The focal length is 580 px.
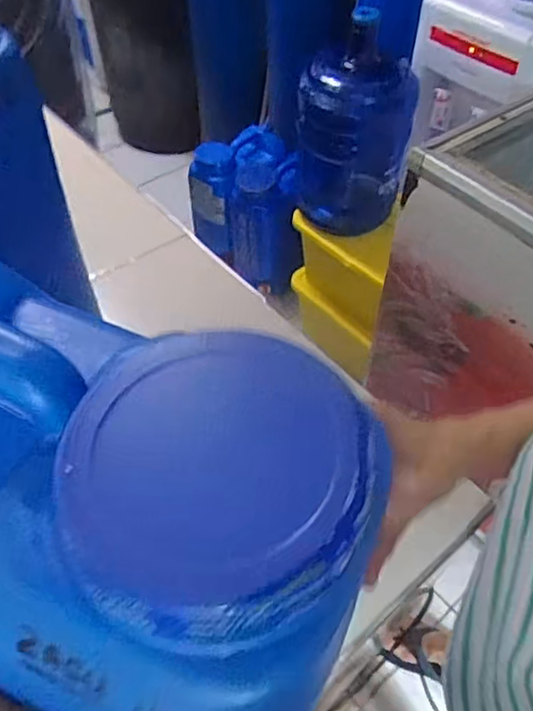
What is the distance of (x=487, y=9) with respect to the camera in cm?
130.2

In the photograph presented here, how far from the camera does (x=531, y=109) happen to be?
1.17 meters

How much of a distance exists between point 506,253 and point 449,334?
26.3 cm

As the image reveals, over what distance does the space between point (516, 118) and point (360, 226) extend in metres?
0.56

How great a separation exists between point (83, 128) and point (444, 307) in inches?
64.88

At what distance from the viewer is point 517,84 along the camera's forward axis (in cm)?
125.9

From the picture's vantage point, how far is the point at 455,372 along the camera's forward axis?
4.014 ft

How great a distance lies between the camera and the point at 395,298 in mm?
1315

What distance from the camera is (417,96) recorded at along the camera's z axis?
1412 millimetres

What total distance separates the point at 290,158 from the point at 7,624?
192.2 cm

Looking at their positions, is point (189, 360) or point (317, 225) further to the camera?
point (317, 225)

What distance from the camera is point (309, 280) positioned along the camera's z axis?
5.970 ft

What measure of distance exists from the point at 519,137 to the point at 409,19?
1.745ft

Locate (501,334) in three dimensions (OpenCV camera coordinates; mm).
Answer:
(432, -40, 1058)

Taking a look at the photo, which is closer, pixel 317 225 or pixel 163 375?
pixel 163 375

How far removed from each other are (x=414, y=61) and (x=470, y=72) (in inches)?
5.97

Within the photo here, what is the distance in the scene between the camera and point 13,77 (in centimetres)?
51.8

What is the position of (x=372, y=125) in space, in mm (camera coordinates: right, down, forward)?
(243, -527, 1311)

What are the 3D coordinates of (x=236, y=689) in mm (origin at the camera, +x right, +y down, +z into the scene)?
(-10, 111, 198)

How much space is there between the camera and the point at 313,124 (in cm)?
130.0
